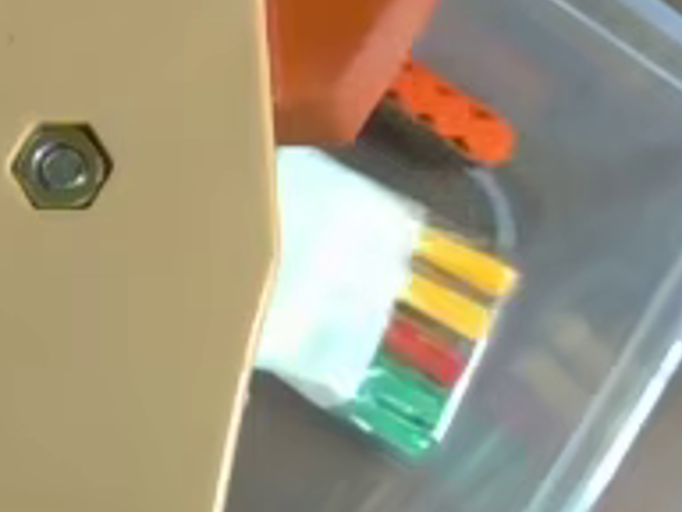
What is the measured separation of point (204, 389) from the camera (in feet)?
0.249

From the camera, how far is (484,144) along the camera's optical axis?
37.1 cm

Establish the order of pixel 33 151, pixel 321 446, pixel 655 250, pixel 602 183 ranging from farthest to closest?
pixel 602 183, pixel 321 446, pixel 655 250, pixel 33 151

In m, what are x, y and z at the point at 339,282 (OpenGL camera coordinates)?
(-0.002, -0.008, -0.342)

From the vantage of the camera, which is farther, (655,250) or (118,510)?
(655,250)

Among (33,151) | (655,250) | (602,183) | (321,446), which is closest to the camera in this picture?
(33,151)

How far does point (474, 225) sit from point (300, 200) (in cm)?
7.3

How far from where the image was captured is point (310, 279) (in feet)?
1.116

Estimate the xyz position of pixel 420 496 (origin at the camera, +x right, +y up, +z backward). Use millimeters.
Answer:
(23, -74, -376)

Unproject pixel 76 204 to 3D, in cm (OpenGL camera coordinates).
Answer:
(-1.7, 0.3, -7.4)

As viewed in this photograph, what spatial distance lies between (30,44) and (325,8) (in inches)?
0.87

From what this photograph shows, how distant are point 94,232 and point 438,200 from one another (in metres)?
0.321

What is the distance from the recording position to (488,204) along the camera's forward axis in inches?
15.53

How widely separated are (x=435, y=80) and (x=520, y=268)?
69 mm

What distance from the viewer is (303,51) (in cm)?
8.4

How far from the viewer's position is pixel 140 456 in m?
0.076

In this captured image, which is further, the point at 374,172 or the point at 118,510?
the point at 374,172

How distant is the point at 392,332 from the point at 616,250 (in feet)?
0.283

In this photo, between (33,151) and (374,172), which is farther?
(374,172)

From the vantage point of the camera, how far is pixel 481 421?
383 millimetres

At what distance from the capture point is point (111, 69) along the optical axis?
0.248 feet

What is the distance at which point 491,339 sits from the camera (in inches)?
15.20

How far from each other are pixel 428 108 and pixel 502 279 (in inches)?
2.22
